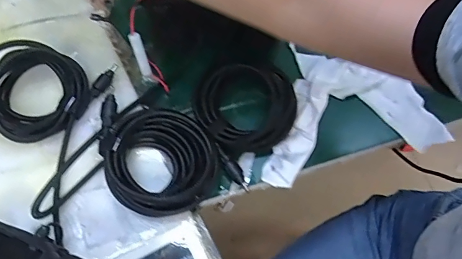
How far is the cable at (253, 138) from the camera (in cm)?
47.4
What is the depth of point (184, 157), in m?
0.427
